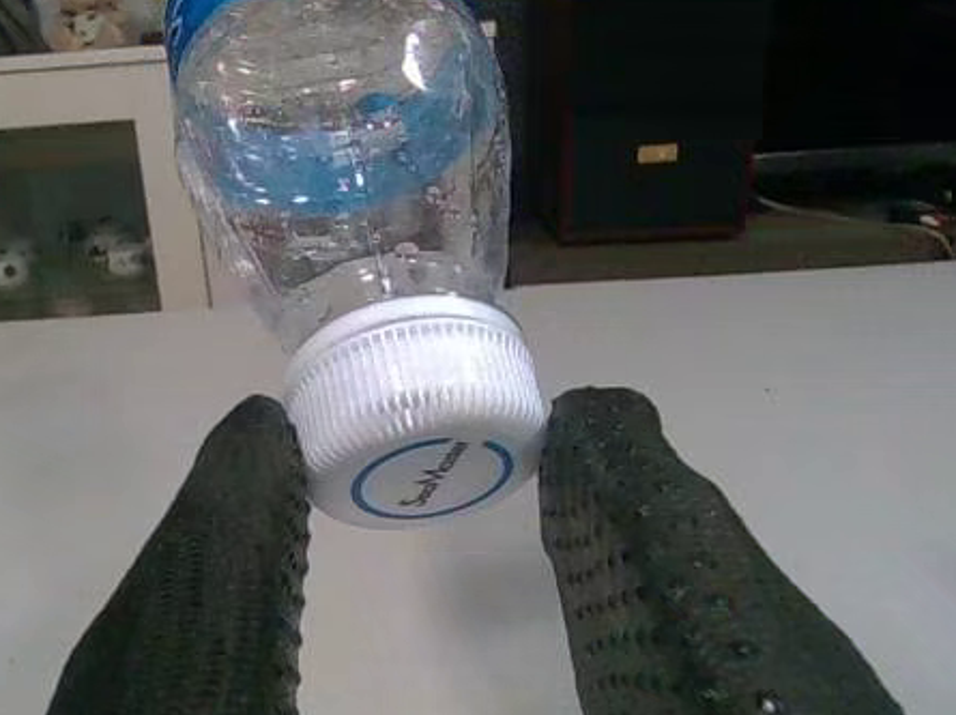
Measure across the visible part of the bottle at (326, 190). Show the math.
Physical span ≈ 4.6 cm
Endpoints: (199, 208), (507, 166)
Span in the image = √((507 - 199)² + (208 - 166)²) = 311 px
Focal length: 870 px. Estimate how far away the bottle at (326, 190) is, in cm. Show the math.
Distance = focal length × physical span / span in the image = 870 × 4.6 / 311 = 12.9 cm
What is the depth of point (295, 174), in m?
0.12
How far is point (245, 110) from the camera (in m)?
0.12
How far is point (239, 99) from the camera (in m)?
0.12
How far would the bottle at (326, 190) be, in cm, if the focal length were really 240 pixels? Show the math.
Distance = focal length × physical span / span in the image = 240 × 4.6 / 311 = 3.5 cm
